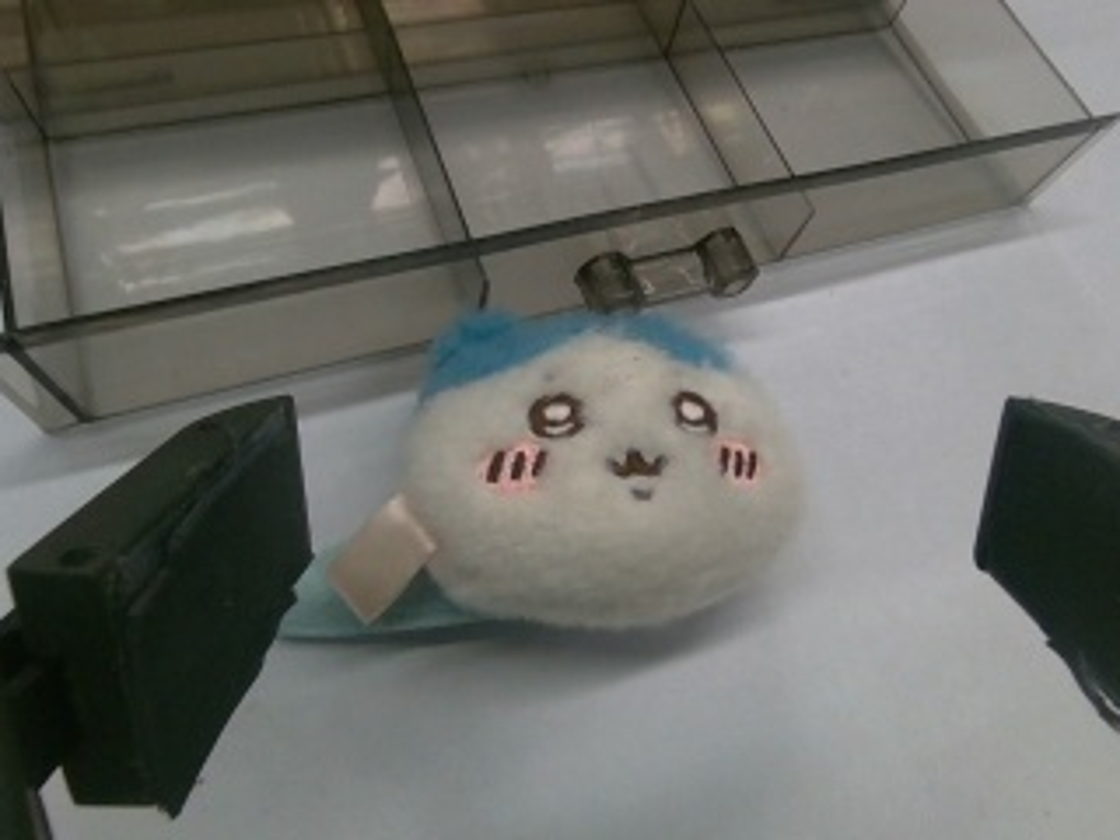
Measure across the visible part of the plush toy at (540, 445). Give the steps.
Physical span: about 4.7 cm
Edge pixels: (538, 322), (545, 619)
Span in the image = sqrt((545 - 538)^2 + (619 - 322)^2) = 297 px
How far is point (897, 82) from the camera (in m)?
0.211
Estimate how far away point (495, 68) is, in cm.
18.8
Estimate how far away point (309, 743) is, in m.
0.116
